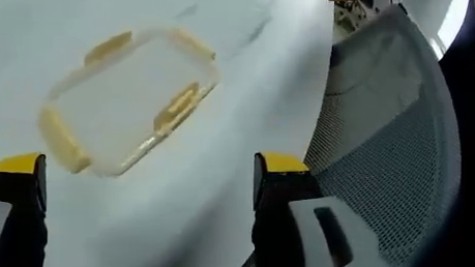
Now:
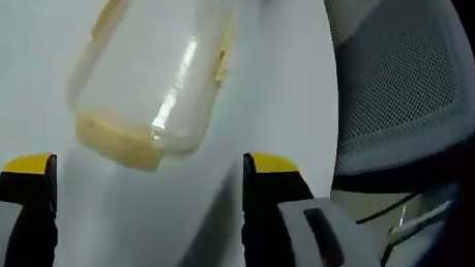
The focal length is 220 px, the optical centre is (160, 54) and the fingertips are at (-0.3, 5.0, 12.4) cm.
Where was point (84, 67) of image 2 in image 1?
[70, 81]
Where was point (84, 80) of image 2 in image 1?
[65, 89]
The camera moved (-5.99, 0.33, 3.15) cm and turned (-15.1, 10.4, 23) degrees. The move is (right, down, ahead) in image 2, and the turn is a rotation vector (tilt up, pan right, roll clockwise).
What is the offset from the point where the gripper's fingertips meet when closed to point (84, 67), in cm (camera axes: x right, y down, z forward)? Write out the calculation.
In image 1: (70, 81)
Lens distortion: small
Without the rotation = (70, 81) rotated by (15.1, -10.4, -23) degrees = (30, 68)
Parallax in x = 30 - 84 = -54 px
Pixels from centre = 30 - 160 = -130 px
Depth = (focal length * move right - pixels from centre * move ahead) / parallax = (220 * (-5.99) - (-130) * 3.15) / (-54) = (-1317.8 - (-409.5)) / (-54) = -908.3 / (-54) = 16.8 cm
Right of the camera ≈ -6.1 cm
Down from the camera ≈ 1.1 cm
Offset = (right, down, depth) - fingertips = (-6.1, 1.1, 16.8) - (-0.3, 5.0, 12.4) = (-5.8, -3.9, 4.4) cm
Would closing now pinch that exact spot? no
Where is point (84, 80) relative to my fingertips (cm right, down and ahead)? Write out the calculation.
In image 1: (65, 89)
Lens distortion: small
Without the rotation = (65, 89) rotated by (15.1, -10.4, -23) degrees = (30, 77)
Parallax in x = 30 - 84 = -54 px
Pixels from centre = 30 - 160 = -130 px
Depth = (focal length * move right - pixels from centre * move ahead) / parallax = (220 * (-5.99) - (-130) * 3.15) / (-54) = (-1317.8 - (-409.5)) / (-54) = -908.3 / (-54) = 16.8 cm
Right of the camera ≈ -6.2 cm
Down from the camera ≈ 2.1 cm
Offset = (right, down, depth) - fingertips = (-6.2, 2.1, 16.8) - (-0.3, 5.0, 12.4) = (-5.9, -2.9, 4.4) cm
Would closing now pinch that exact spot? no
